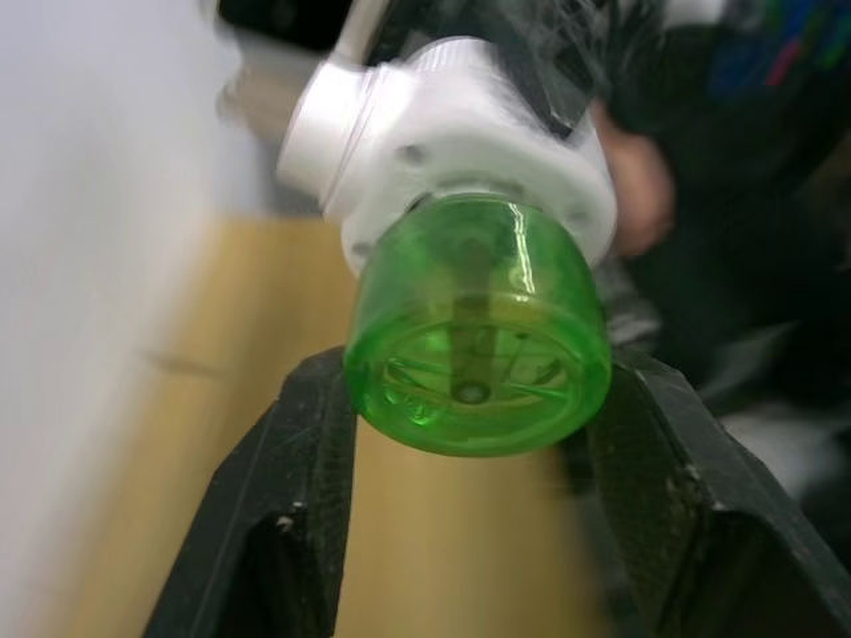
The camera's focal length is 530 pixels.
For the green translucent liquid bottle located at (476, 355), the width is 3.7 cm.
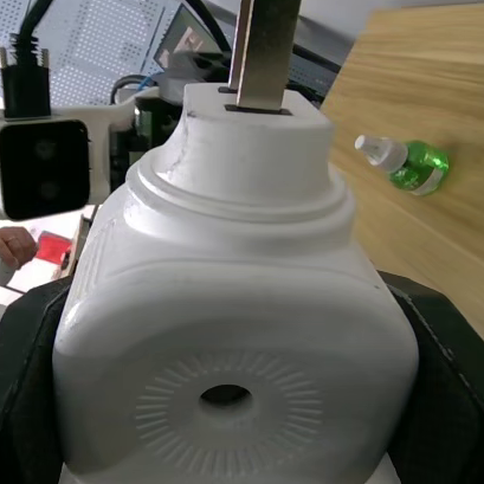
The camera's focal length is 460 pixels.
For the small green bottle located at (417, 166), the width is 3.7 cm.
